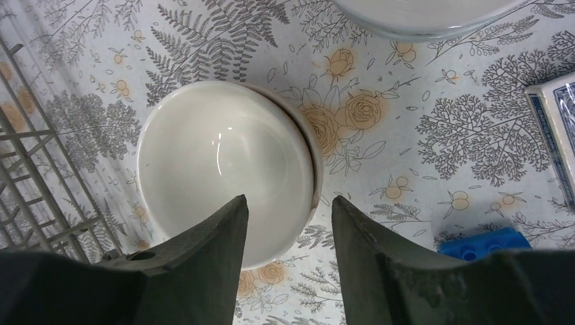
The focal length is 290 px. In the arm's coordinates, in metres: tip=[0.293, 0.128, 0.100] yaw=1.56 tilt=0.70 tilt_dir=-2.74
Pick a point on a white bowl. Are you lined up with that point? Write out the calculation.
White bowl: pixel (224, 149)
Where the gripper would land if lowered vertically: (326, 163)
Offset right in the image ≈ -0.076 m
Offset up in the image ≈ 0.011 m
Image right, in the arm's axes = (cos(yaw), sin(yaw)) = (cos(1.56), sin(1.56)) = (0.011, 1.000)
Image up, in the arm's axes = (-sin(yaw), cos(yaw)) = (-1.000, 0.011)
Move = offset right · image right + offset up · image up = -0.076 · (0.011, 1.000) + 0.011 · (-1.000, 0.011) = (-0.012, -0.076) m
New position = tip + move = (0.293, 0.128) + (-0.012, -0.076) = (0.281, 0.052) m
Length of the move = √((-0.012)² + (-0.076)²) = 0.077 m
Lined up (within 0.02 m)? 0.077 ≥ 0.02, so no
